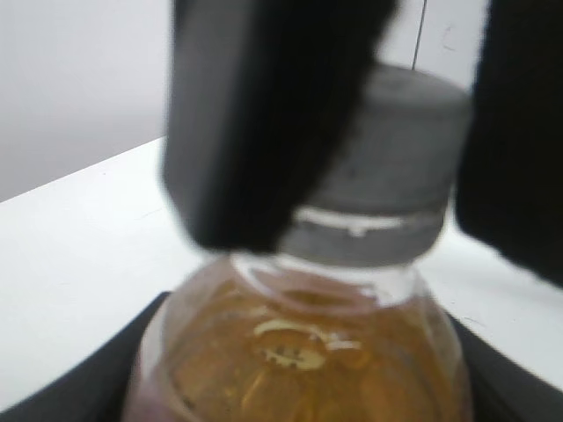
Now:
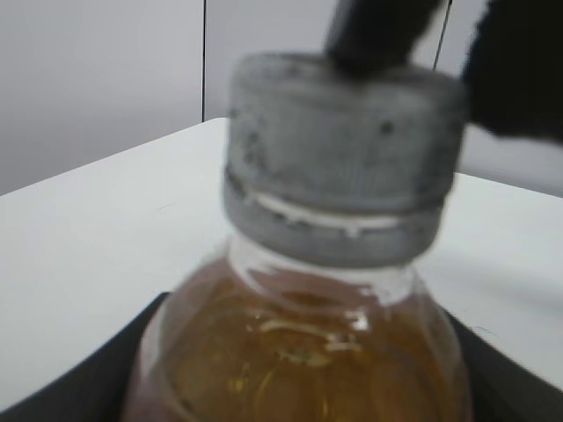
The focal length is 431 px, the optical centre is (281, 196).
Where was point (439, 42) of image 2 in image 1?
[419, 37]
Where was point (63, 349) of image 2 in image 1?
[49, 361]
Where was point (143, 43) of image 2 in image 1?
[124, 49]
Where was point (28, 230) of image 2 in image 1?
[11, 243]
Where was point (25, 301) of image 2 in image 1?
[10, 314]
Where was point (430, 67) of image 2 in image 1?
[411, 62]
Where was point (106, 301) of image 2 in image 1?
[92, 310]
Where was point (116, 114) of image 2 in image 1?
[99, 122]
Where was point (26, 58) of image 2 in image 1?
[5, 69]
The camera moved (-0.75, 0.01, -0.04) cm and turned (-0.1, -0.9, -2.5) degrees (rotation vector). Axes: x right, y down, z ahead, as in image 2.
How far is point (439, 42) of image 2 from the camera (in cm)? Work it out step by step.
In image 1: (419, 37)
Lens distortion: small
Corrected for the turn = (419, 37) rotated by (0.1, 0.9, 2.5) degrees = (433, 42)
Disparity in x = 433 - 439 = -6 px, too small to triangulate
Estimated depth ≈ 61.4 cm
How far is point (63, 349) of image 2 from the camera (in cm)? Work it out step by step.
In image 1: (49, 361)
Lens distortion: small
Corrected for the turn = (49, 361) rotated by (0.1, 0.9, 2.5) degrees = (51, 349)
Disparity in x = 51 - 63 = -12 px
Pixels from centre = 51 - 281 = -230 px
Depth = (focal length * move right - pixels from centre * move ahead) / disparity = (431 * (-0.75) - (-230) * (-0.04)) / (-12) = (-323.25 - 9.2) / (-12) = -332.45 / (-12) = 27.7 cm
